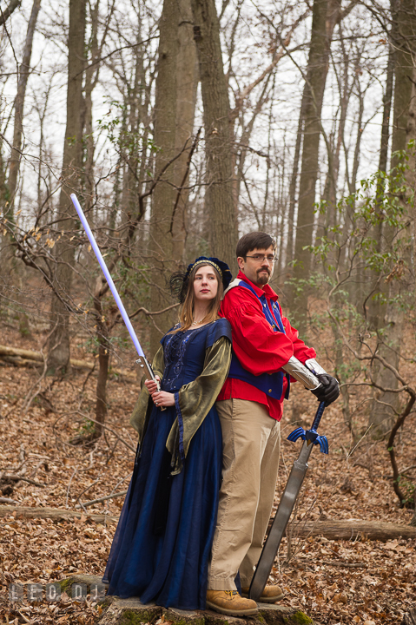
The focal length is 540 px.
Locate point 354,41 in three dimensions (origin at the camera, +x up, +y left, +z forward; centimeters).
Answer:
(445, -241, 880)

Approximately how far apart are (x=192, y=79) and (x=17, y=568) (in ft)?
27.5

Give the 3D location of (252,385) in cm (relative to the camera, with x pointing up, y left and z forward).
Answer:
(-41, -25, 302)

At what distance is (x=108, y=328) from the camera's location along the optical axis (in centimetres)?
641

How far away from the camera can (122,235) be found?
7.34m

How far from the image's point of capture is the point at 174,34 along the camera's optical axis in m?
7.55

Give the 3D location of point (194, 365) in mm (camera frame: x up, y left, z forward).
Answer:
(-304, 79, 3053)

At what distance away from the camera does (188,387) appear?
2.93m

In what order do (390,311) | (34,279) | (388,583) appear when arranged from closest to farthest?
(388,583) < (390,311) < (34,279)

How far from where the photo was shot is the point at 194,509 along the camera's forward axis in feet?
9.41

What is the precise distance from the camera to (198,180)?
22.7ft

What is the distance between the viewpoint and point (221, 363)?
9.52 ft

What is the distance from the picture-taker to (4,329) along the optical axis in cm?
1177

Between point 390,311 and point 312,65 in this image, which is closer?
point 390,311

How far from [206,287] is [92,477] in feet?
12.5

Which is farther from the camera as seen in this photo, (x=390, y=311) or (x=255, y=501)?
(x=390, y=311)

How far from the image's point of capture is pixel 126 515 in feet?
10.0

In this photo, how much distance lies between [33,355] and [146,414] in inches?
309

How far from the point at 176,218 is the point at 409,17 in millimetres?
4356

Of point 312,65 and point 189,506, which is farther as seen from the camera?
point 312,65

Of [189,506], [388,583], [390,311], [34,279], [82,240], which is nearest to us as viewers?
[189,506]

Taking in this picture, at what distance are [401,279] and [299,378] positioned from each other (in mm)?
4465

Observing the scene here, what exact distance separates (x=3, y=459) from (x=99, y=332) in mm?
1817
